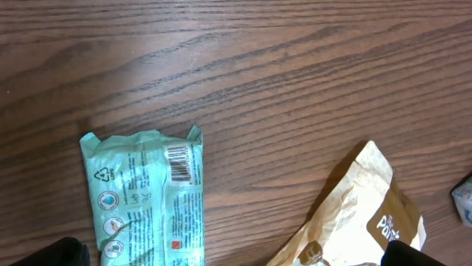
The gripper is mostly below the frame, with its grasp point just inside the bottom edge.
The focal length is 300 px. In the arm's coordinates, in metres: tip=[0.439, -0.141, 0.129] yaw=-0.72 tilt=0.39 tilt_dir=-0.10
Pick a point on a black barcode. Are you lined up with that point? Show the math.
Black barcode: pixel (178, 151)
Going straight down, the gripper lands at: (172, 163)
Offset right in the image: about 0.005 m
Offset up in the image: about 0.007 m
Image right, in the arm's axes = (cos(yaw), sin(yaw)) = (cos(-0.72), sin(-0.72)) = (0.752, -0.659)
Image up, in the arm's axes = (-sin(yaw), cos(yaw)) = (0.659, 0.752)
Move = offset right * image right + offset up * image up = 0.005 * (0.752, -0.659) + 0.007 * (0.659, 0.752) = (0.008, 0.002) m
New position = tip + move = (0.439, -0.141) + (0.008, 0.002) = (0.447, -0.139) m
Length of the move = sqrt(0.008^2 + 0.002^2) = 0.008 m
Lined up (within 0.02 m)? 0.008 < 0.02, so yes
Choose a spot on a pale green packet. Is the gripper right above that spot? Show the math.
Pale green packet: pixel (144, 166)
Going straight down, the gripper lands at: (172, 163)
Offset right in the image: about -0.018 m
Offset up in the image: about 0.000 m
Image right, in the arm's axes = (cos(yaw), sin(yaw)) = (cos(-0.72), sin(-0.72)) = (0.752, -0.659)
Image up, in the arm's axes = (-sin(yaw), cos(yaw)) = (0.659, 0.752)
Move = offset right * image right + offset up * image up = -0.018 * (0.752, -0.659) + 0.000 * (0.659, 0.752) = (-0.014, 0.012) m
New position = tip + move = (0.439, -0.141) + (-0.014, 0.012) = (0.425, -0.129) m
Length of the move = sqrt((-0.014)^2 + 0.012^2) = 0.018 m
Lined up (within 0.02 m)? 0.018 < 0.02, so yes
